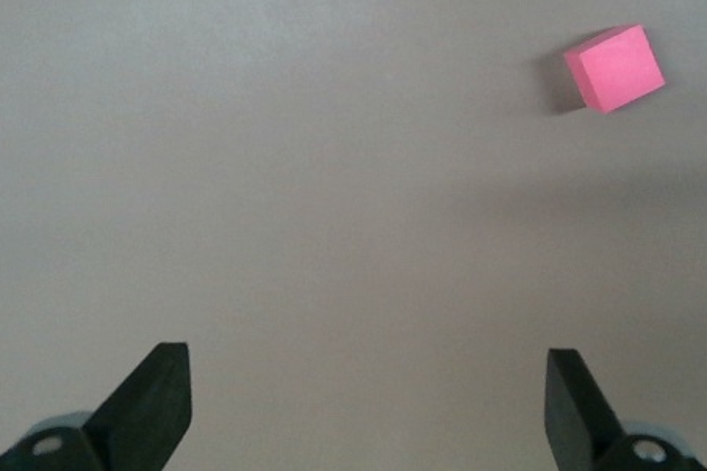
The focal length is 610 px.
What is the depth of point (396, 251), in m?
0.634
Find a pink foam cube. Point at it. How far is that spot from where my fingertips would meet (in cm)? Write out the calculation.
Where the fingertips would meet: at (368, 383), depth ≈ 16.4 cm
Pink foam cube: at (615, 69), depth ≈ 53.6 cm
Forward = object depth − fingertip depth = 53.6 − 16.4 = 37.2 cm
Right of the fingertips ≈ 19.5 cm
Down from the fingertips ≈ -13.7 cm
Straight-line distance = √(forward² + right² + down²) = √(37.2² + 19.5² + (-13.7)²) = 44.2 cm
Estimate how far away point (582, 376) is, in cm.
13.4
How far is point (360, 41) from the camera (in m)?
0.596
